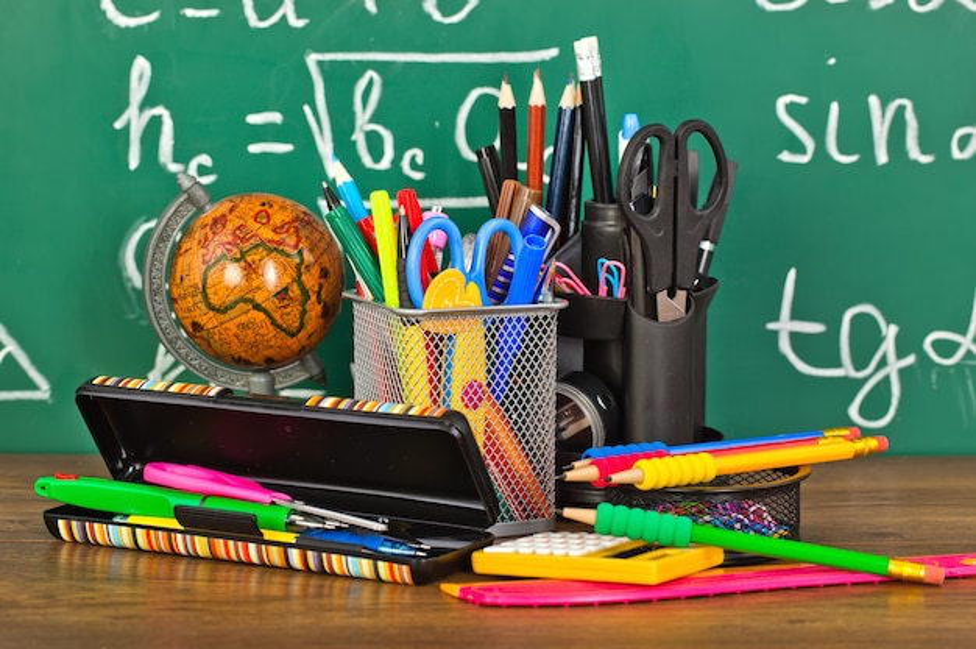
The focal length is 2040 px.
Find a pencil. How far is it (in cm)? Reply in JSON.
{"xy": [742, 543], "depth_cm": 87.1}
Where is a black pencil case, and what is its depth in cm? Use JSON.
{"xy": [300, 467], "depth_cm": 97.4}
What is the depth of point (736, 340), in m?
1.148
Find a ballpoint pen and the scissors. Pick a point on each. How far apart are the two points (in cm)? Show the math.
Ballpoint pen: at (166, 503), depth: about 94.4 cm
Scissors: at (242, 490), depth: about 94.1 cm
Offset across the image: about 3.6 cm
Depth offset = 94.4 - 94.1 = 0.3 cm
Distance = sqrt(offset across the image^2 + depth offset^2) = sqrt(3.6^2 + 0.3^2) = 3.6 cm
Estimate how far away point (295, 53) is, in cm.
113.4
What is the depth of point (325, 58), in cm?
113.4
